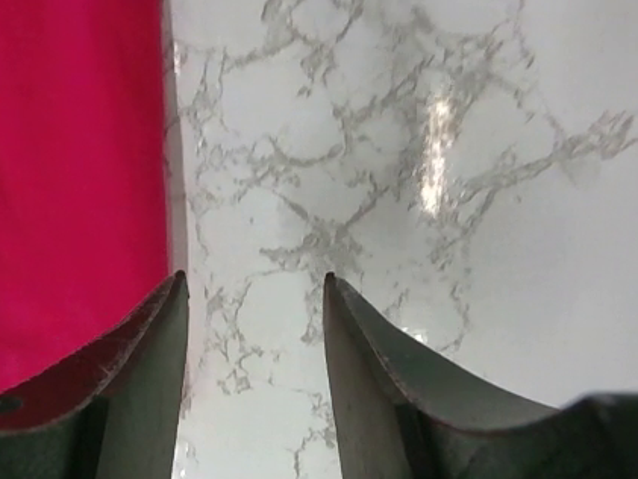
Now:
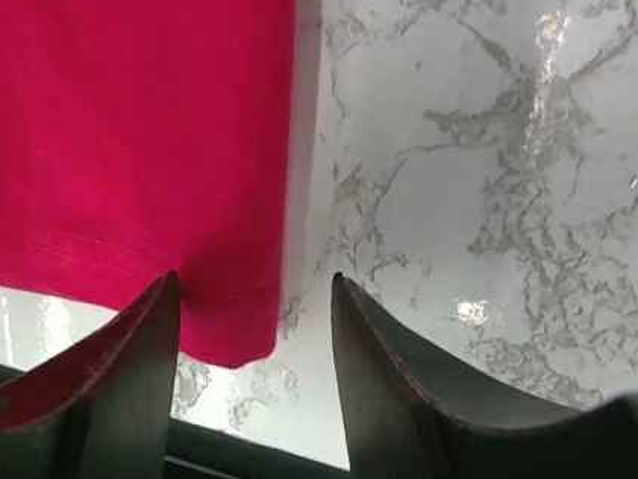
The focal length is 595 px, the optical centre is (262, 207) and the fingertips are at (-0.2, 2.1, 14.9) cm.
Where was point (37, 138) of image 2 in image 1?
out of view
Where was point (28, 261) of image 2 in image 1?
out of view
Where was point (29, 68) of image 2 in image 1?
out of view
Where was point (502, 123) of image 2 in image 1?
[309, 254]
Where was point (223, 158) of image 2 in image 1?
[125, 291]
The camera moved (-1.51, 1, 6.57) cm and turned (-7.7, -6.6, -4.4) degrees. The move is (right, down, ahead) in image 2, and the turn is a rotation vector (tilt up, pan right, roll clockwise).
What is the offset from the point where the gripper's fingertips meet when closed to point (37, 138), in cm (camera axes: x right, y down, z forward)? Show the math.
Match in image 1: out of view, so can't triangulate
Depth ~ 16.3 cm
Right of the camera = (x - centre x) * depth / focal length = (37 - 262) * 16.3 / 595 = -6.2 cm
Down from the camera = (y - centre y) * depth / focal length = (138 - 207) * 16.3 / 595 = -1.9 cm
From the fingertips = (right, down, depth) - fingertips = (-6.2, -1.9, 16.3) - (-0.2, 2.1, 14.9) = (-6.0, -4.0, 1.4) cm
Between the fingers? no
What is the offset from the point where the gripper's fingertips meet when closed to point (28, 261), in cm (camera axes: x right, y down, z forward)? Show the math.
Match in image 1: out of view, so can't triangulate
Depth ~ 17.7 cm
Right of the camera = (x - centre x) * depth / focal length = (28 - 262) * 17.7 / 595 = -7.0 cm
Down from the camera = (y - centre y) * depth / focal length = (261 - 207) * 17.7 / 595 = 1.6 cm
From the fingertips = (right, down, depth) - fingertips = (-7.0, 1.6, 17.7) - (-0.2, 2.1, 14.9) = (-6.8, -0.5, 2.8) cm
Between the fingers? no
